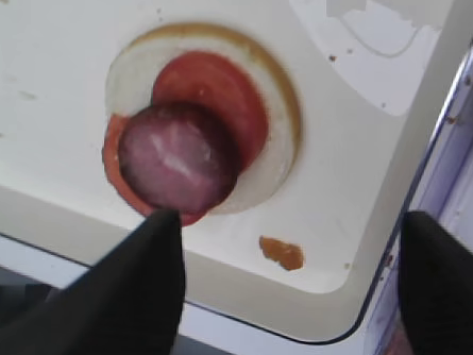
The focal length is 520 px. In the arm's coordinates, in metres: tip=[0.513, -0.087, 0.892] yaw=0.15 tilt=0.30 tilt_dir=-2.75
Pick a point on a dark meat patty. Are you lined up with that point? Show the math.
Dark meat patty: pixel (178, 159)
Spot straight below the gripper: (367, 73)
Error right in the image ≈ -0.068 m
Error up in the image ≈ -0.029 m
Image right, in the arm's axes = (cos(yaw), sin(yaw)) = (cos(0.15), sin(0.15)) = (0.989, 0.149)
Image up, in the arm's axes = (-sin(yaw), cos(yaw)) = (-0.149, 0.989)
Move = error right × image right + error up × image up = -0.068 × (0.989, 0.149) + (-0.029) × (-0.149, 0.989) = (-0.063, -0.039) m
Goal = tip + move = (0.513, -0.087) + (-0.063, -0.039) = (0.450, -0.126) m
Length of the move = √((-0.063)² + (-0.039)²) = 0.074 m
Lined up (within 0.02 m)? 0.074 ≥ 0.02, so no
